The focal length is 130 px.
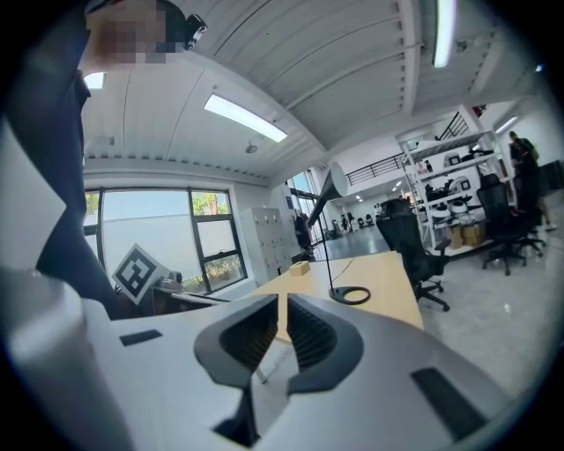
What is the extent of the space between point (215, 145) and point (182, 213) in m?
1.390

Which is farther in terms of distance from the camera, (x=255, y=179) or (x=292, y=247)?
(x=292, y=247)

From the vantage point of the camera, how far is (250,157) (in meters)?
2.491

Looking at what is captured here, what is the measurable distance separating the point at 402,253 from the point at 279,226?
2.434m

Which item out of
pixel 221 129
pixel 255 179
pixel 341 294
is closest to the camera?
pixel 341 294

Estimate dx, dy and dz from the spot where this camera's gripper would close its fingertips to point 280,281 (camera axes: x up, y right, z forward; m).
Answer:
(-0.377, -0.016, 0.940)

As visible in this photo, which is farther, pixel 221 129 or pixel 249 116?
pixel 221 129

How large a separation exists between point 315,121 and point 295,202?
294.0 cm

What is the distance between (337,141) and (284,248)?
2654 millimetres

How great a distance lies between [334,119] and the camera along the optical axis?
183.5 centimetres

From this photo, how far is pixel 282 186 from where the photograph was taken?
431.6 centimetres

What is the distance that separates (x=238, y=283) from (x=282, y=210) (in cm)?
238.6

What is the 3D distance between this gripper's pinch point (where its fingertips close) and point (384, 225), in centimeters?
140.2

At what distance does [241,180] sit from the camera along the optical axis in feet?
9.748

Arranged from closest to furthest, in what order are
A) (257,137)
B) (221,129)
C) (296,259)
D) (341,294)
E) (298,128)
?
(341,294) → (221,129) → (298,128) → (257,137) → (296,259)

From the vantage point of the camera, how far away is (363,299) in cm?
47.8

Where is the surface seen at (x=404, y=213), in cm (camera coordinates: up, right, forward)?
(12.4, 96.0, 83.0)

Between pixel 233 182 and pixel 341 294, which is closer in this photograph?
pixel 341 294

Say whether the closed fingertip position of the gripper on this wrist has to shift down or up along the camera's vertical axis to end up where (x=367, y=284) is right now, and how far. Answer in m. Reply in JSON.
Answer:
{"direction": "down", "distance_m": 0.236}

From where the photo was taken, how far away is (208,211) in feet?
8.423

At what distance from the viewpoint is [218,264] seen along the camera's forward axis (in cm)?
248.5

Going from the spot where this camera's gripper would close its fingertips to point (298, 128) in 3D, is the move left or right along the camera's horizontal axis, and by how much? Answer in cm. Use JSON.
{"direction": "right", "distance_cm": 23.5}

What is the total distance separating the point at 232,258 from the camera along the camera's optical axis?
9.034 feet

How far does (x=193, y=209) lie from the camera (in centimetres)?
231.7

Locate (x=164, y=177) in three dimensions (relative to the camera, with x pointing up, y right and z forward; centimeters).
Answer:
(87.7, -201.7, 171.4)

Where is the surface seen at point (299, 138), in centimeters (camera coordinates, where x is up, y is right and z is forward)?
(173.9, 30.0, 225.0)

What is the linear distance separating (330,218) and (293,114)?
12.455 ft
